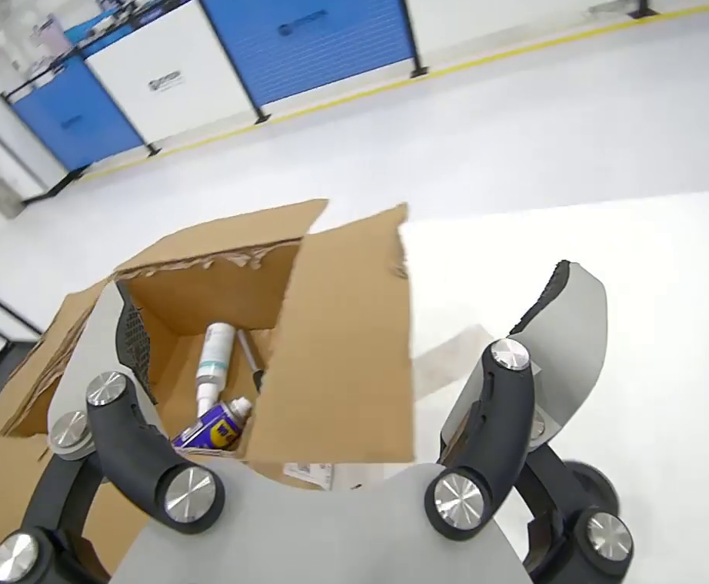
> The surface at (645, 187): more than 0.6 m from the lens or not? Return a boolean.
True
> Estimate the camera's range to the surface at (427, 432).
Roughly 0.40 m from the viewpoint.
> Which of the surface at (470, 344) and the surface at (342, 96) is the camera farther from?
The surface at (342, 96).
> What is the distance between the surface at (645, 187) and the surface at (470, 344), measured point to point?
Looks like 1.33 m.
> Need depth of the surface at (117, 190) from the camera.
The surface at (117, 190) sits about 3.13 m away.
> Please identify which of the surface at (328, 0) and the surface at (16, 244) is nearest the camera.
The surface at (328, 0), it seems.
> Straight-line distance, the surface at (427, 432) to the surface at (328, 0)?
Straight line: 2.87 m.
> Tell me the distance between the surface at (16, 244) and the surface at (342, 96).
They're about 3.16 m apart.
